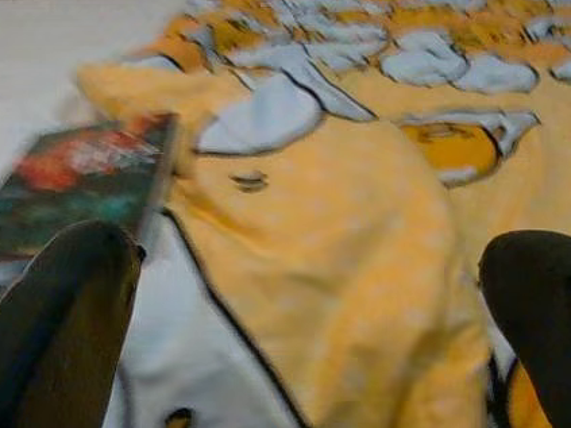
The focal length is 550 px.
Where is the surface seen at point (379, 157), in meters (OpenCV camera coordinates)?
(0.063, -0.038, 0.366)

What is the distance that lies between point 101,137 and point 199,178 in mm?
142

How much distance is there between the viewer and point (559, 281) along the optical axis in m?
0.082

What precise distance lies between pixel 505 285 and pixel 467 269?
0.225m

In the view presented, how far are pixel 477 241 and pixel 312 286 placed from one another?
0.123 m

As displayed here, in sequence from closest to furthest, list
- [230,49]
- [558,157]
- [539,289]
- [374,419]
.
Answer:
[539,289] → [374,419] → [558,157] → [230,49]

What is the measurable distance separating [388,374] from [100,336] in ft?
0.711

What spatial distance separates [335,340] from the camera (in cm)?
28.4

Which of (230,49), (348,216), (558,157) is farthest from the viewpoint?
(230,49)

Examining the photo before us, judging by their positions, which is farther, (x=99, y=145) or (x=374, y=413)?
(x=99, y=145)

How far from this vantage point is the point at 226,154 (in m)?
0.382

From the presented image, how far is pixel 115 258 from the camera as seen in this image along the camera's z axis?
9.2 centimetres

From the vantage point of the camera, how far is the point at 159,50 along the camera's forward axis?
2.139ft

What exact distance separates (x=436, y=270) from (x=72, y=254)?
245mm

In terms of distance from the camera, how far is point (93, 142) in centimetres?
45.8

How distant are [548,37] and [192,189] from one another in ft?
2.015

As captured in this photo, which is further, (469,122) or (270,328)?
(469,122)

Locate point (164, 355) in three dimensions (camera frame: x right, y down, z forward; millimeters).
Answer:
(-65, 75, 291)

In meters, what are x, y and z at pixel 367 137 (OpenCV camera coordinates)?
(0.058, -0.054, 0.385)

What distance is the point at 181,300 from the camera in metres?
0.306

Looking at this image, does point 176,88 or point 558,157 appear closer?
point 558,157

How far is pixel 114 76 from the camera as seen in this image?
20.99 inches

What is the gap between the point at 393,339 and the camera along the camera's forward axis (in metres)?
0.279
